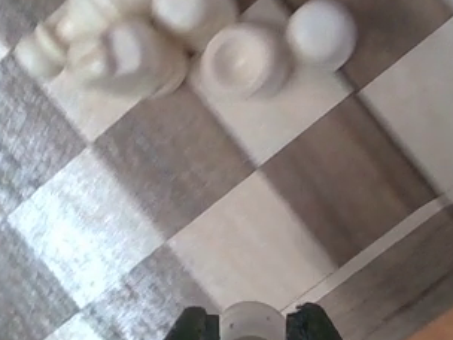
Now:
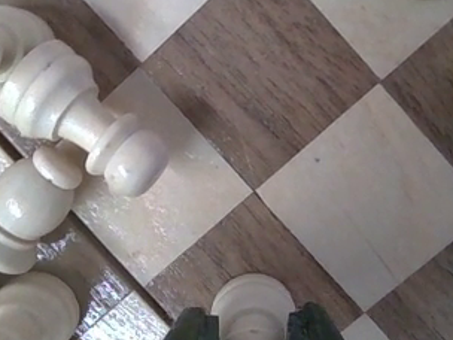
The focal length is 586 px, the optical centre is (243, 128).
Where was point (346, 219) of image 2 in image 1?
out of view
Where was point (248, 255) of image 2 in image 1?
out of view
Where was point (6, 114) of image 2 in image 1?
out of view
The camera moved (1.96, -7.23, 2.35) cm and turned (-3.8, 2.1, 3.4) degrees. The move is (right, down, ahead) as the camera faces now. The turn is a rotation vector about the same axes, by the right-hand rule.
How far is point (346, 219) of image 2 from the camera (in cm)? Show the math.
Same point in image 1: out of view, so can't triangulate
Estimated depth ≈ 10.6 cm
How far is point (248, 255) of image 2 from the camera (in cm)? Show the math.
Same point in image 1: out of view, so can't triangulate
Estimated depth ≈ 10.8 cm
